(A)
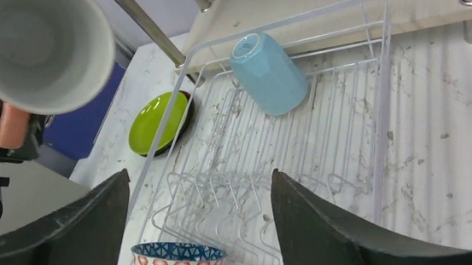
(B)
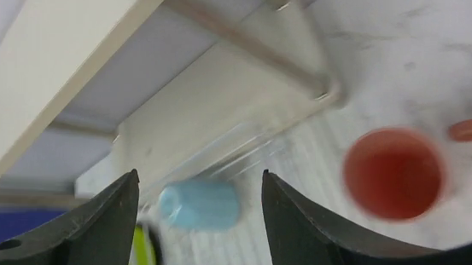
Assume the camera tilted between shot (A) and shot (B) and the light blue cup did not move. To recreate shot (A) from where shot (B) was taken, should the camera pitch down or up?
Down

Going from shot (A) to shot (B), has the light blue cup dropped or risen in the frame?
Dropped

